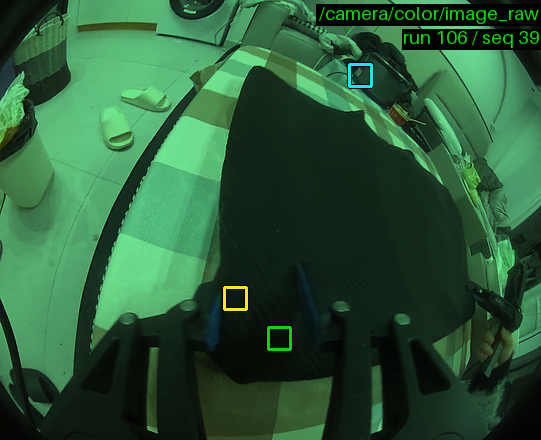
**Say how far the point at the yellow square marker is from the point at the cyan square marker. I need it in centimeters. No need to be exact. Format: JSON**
{"value_cm": 120}

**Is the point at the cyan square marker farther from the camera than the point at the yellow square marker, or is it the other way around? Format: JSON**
{"value": "point at the cyan square marker"}

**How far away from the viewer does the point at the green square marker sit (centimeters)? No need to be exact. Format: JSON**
{"value_cm": 11}

